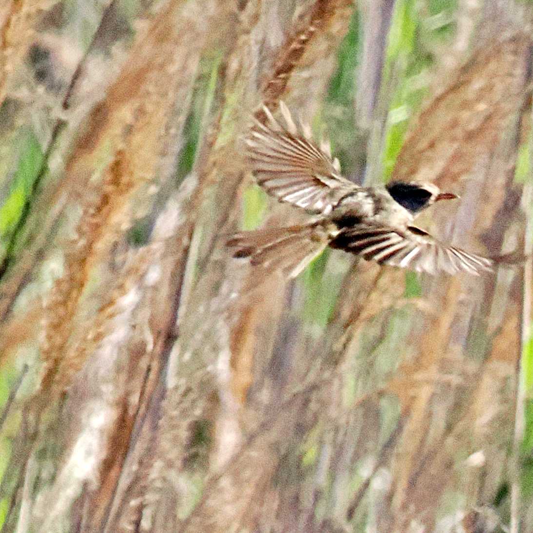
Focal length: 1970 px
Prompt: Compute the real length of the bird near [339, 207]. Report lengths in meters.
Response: 0.16 meters

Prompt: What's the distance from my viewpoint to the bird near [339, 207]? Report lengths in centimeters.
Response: 125 centimeters

